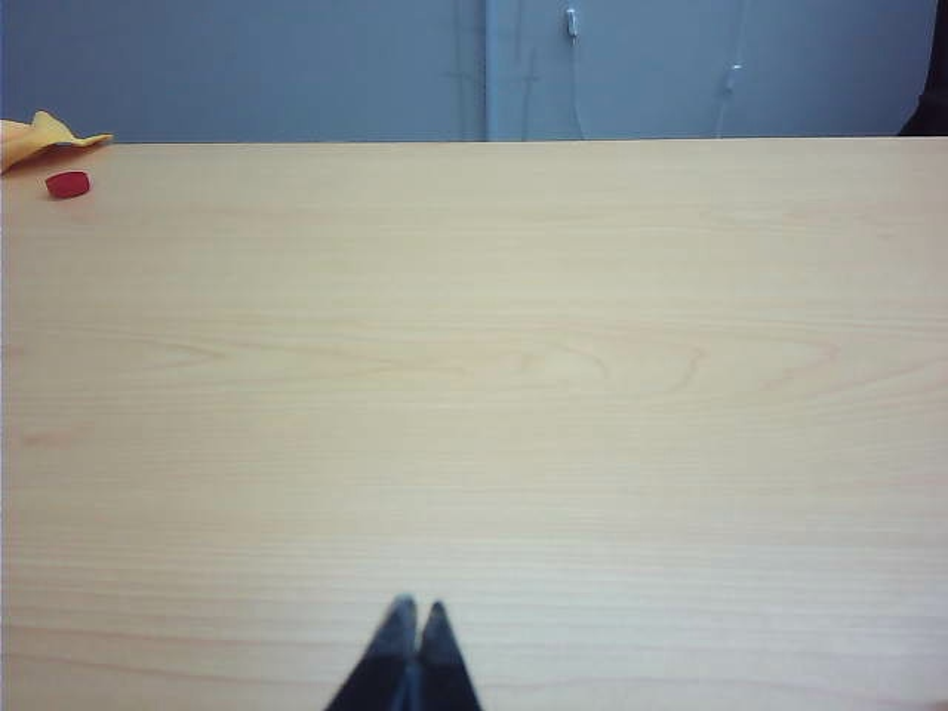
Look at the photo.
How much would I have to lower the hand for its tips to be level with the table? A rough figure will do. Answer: 13 cm
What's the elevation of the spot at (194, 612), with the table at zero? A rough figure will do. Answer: 0 cm
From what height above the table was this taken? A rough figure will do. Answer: 21 cm
